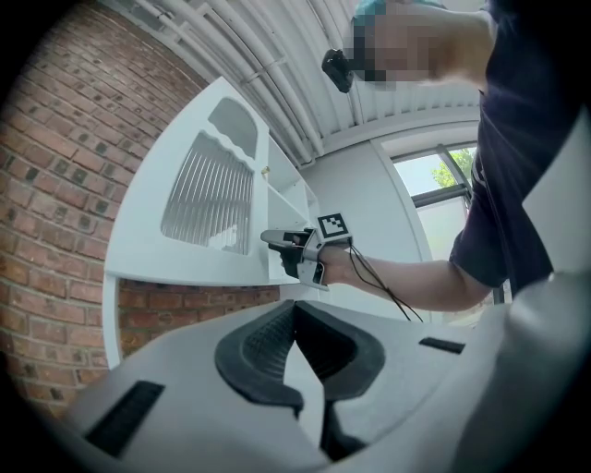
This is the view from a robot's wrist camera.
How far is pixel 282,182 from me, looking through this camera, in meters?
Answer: Roughly 0.874 metres.
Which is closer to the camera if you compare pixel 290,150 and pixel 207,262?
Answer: That's pixel 207,262.
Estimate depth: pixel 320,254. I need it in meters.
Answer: Depth: 0.260 metres.
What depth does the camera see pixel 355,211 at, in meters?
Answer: It's 1.264 metres away.
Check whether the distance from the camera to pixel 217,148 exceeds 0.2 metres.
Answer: yes
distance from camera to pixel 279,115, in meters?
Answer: It's 0.923 metres away.
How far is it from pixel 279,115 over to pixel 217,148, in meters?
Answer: roughly 1.019 metres
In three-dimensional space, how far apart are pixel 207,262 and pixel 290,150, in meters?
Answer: Approximately 1.477 metres.
